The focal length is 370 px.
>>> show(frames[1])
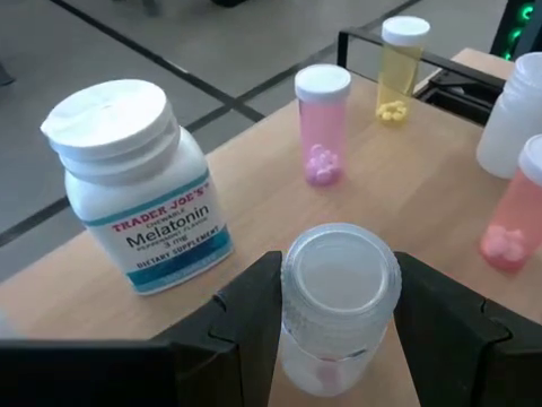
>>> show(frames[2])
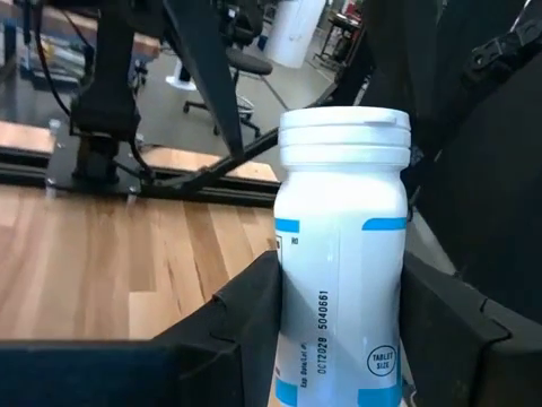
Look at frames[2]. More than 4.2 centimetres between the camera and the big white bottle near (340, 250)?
yep
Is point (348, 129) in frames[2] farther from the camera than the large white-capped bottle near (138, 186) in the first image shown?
nope
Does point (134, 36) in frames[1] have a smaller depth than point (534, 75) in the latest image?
nope
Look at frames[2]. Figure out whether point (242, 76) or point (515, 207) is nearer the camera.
point (515, 207)
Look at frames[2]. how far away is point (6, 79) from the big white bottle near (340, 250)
~284.9 centimetres
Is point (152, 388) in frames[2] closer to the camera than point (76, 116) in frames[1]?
yep
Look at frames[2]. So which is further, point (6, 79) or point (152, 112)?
point (152, 112)
